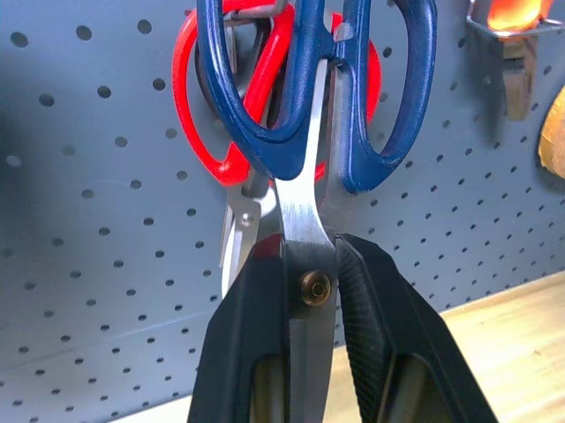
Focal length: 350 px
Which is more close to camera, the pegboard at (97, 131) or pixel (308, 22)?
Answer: pixel (308, 22)
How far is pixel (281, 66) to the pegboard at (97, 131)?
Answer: 0.094 metres
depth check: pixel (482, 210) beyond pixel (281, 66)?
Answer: yes
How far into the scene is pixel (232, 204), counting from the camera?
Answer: 0.187 metres
